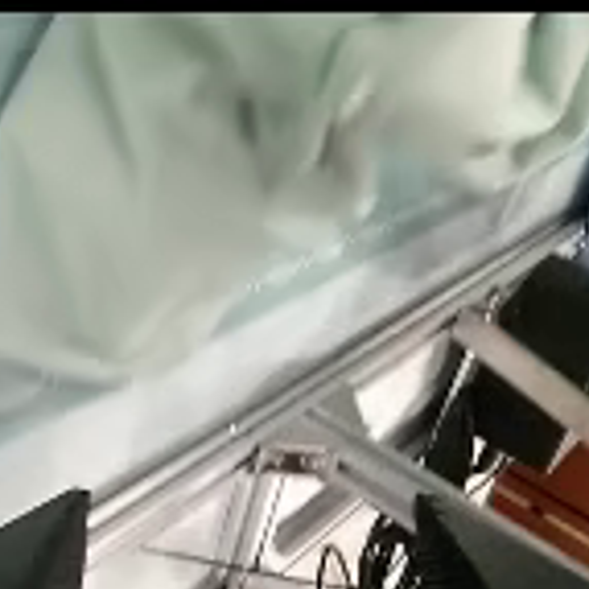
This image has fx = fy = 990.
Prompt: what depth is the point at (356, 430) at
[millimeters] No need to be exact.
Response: 455

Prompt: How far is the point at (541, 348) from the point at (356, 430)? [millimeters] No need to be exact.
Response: 222

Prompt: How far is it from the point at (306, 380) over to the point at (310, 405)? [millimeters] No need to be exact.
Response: 15

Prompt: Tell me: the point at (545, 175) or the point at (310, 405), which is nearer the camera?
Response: point at (310, 405)

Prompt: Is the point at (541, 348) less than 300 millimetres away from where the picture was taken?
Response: No.

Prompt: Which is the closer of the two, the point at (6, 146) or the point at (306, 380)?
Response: point at (6, 146)

